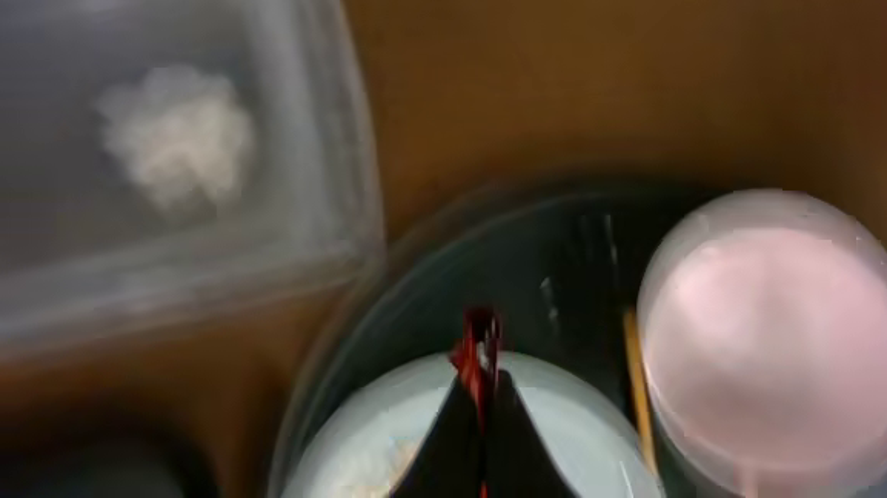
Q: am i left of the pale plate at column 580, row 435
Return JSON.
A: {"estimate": true}
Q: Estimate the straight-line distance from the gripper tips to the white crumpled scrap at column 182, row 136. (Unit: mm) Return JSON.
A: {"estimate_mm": 248}
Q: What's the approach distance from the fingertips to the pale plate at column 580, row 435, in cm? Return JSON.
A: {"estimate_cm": 10.8}
